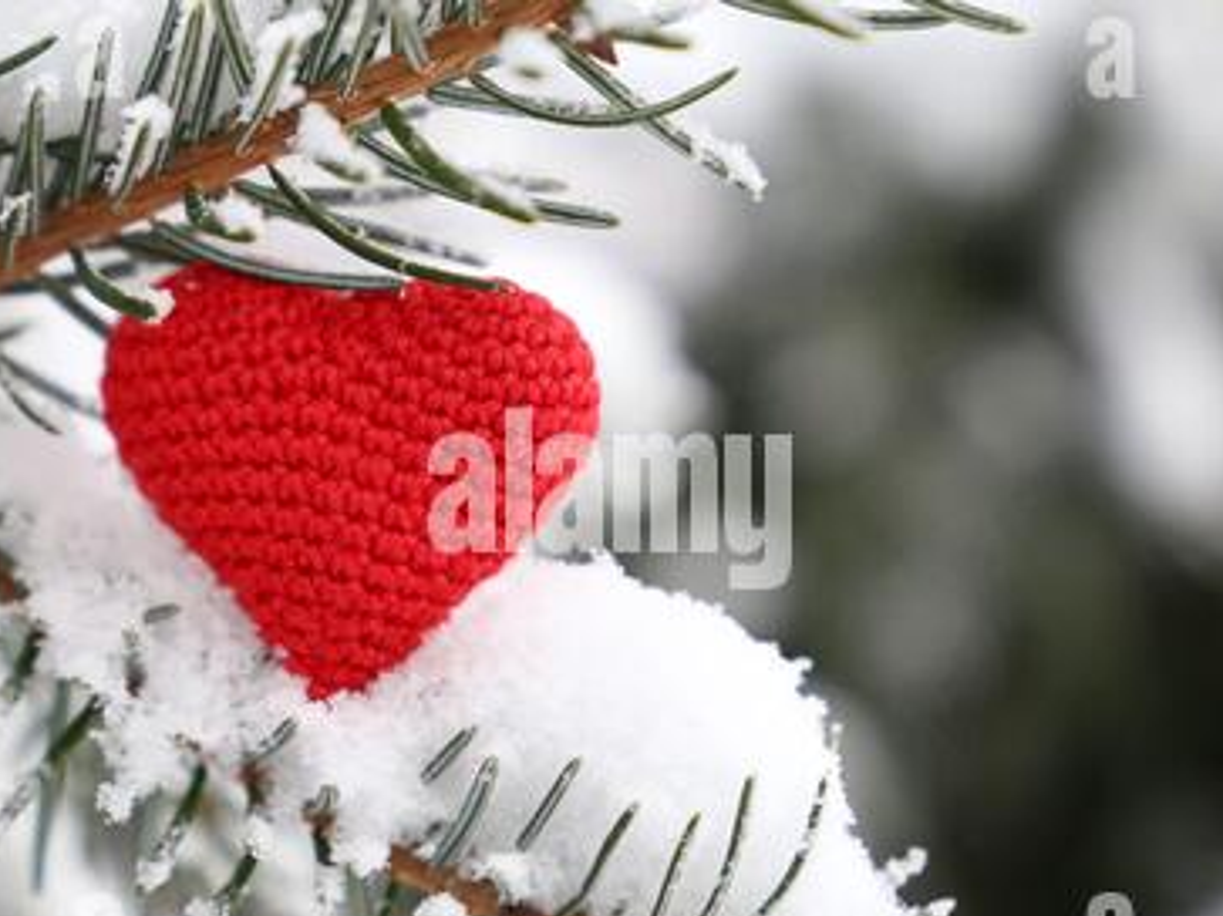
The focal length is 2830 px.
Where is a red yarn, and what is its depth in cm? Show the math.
Pixel: (335, 446)
Edges: (133, 473), (598, 412)
Size in the image = sqrt((598 - 133)^2 + (473 - 412)^2) = 469 px
Real size ≈ 5.7 cm
Distance from the camera = focal length * real size / size in the image = 2830 * 5.7 / 469 = 34.4 cm
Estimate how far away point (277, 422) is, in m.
0.344
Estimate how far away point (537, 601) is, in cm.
35.8
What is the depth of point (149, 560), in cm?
36.2
